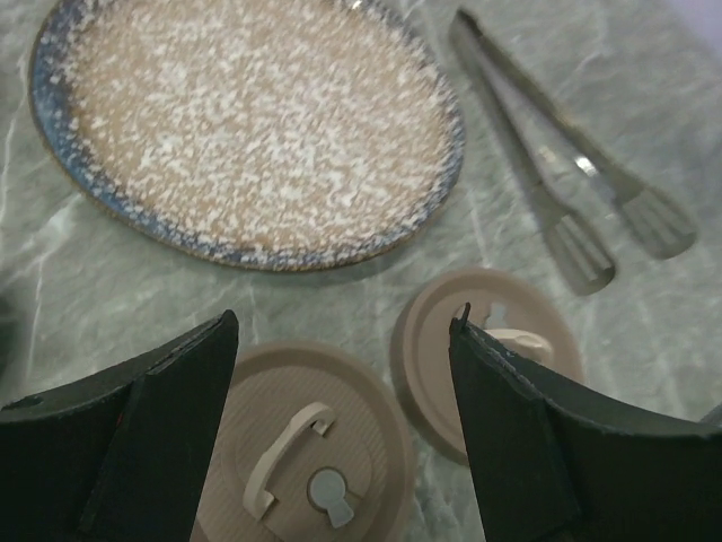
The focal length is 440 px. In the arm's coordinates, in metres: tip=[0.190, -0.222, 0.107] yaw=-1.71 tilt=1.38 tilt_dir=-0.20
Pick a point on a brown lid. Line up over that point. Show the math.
Brown lid: pixel (311, 462)
Where the gripper would land: (297, 383)
Offset right in the image: about 0.009 m
Offset up in the image: about -0.036 m
Image right, in the arm's axes = (cos(yaw), sin(yaw)) = (cos(-1.71), sin(-1.71)) = (-0.139, -0.990)
Image up, in the arm's axes = (-sin(yaw), cos(yaw)) = (0.990, -0.139)
Move = offset right * image right + offset up * image up = 0.009 * (-0.139, -0.990) + (-0.036) * (0.990, -0.139) = (-0.037, -0.004) m
Goal = tip + move = (0.190, -0.222) + (-0.037, -0.004) = (0.153, -0.226) m
Distance to move = sqrt((-0.037)^2 + (-0.004)^2) = 0.037 m
Lined up before moving (within 0.02 m)? 0.037 >= 0.02, so no
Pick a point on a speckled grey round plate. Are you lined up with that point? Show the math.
Speckled grey round plate: pixel (51, 93)
Where the gripper would land: (297, 383)
Offset right in the image: about -0.152 m
Offset up in the image: about 0.147 m
Image right, in the arm's axes = (cos(yaw), sin(yaw)) = (cos(-1.71), sin(-1.71)) = (-0.139, -0.990)
Image up, in the arm's axes = (-sin(yaw), cos(yaw)) = (0.990, -0.139)
Move = offset right * image right + offset up * image up = -0.152 * (-0.139, -0.990) + 0.147 * (0.990, -0.139) = (0.167, 0.130) m
Goal = tip + move = (0.190, -0.222) + (0.167, 0.130) = (0.357, -0.092) m
Distance to move = sqrt(0.167^2 + 0.130^2) = 0.212 m
Lined up (within 0.02 m)? 0.212 >= 0.02, so no
